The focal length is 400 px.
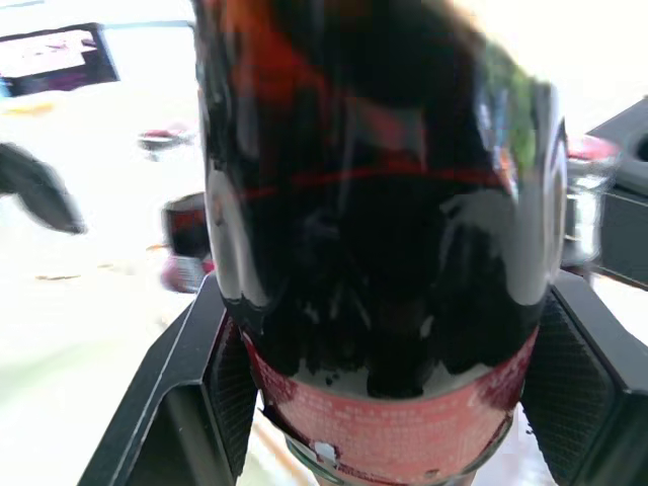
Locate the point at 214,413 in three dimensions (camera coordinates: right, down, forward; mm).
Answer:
(-16, 26, 60)

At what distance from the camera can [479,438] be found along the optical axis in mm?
64

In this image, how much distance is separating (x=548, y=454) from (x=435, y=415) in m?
0.026

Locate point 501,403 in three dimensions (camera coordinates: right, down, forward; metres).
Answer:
(0.029, 0.026, 0.064)

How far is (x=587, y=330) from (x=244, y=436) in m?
0.058

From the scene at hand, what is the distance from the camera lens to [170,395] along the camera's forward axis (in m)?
0.056

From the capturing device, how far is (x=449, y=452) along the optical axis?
0.061m

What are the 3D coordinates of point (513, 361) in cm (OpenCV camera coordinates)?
(3.0, 1.8, 6.1)

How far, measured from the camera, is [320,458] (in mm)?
65

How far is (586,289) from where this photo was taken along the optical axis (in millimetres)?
69

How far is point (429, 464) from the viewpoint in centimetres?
6.1

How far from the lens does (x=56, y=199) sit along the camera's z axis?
7.09 inches

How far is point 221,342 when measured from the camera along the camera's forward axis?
6.3 centimetres

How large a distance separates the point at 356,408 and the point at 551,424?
0.035 m

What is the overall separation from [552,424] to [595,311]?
2.0cm

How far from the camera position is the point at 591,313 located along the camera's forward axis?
0.211 feet

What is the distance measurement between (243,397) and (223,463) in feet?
0.034

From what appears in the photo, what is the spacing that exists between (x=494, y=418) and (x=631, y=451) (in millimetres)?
18
